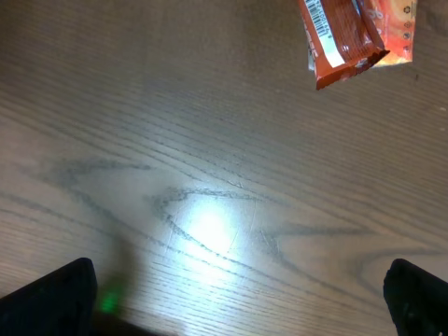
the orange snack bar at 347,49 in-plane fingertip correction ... Right: 71 millimetres; up: 55 millimetres
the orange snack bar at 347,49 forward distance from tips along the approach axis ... 140 millimetres
